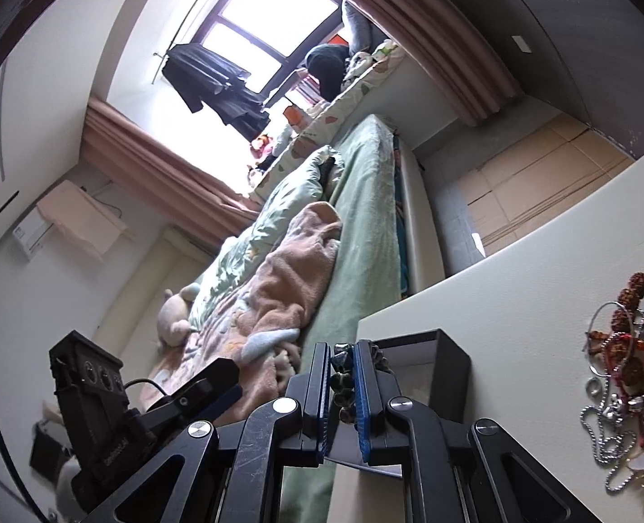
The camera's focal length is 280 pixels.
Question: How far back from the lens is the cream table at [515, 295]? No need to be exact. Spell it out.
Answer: Twenty-one centimetres.

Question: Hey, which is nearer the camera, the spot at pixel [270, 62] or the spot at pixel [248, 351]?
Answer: The spot at pixel [248, 351].

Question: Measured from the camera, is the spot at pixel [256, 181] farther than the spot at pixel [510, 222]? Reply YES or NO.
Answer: YES.

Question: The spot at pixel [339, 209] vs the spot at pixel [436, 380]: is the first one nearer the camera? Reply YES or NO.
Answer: NO.

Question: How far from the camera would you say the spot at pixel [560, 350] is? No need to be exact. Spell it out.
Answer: Fourteen centimetres.

